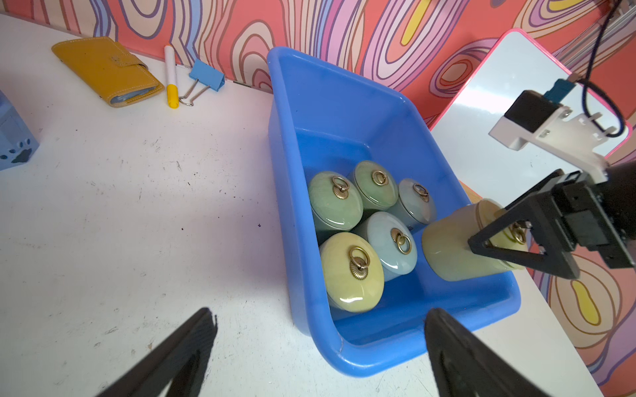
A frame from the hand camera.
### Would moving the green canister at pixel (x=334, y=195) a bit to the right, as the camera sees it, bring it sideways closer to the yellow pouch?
no

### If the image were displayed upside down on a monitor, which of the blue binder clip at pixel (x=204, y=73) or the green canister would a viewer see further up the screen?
the green canister

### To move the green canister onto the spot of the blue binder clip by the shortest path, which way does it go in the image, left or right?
left

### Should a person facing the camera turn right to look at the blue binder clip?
yes

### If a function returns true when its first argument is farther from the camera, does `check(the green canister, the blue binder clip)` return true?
no

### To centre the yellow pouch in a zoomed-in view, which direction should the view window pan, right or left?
left

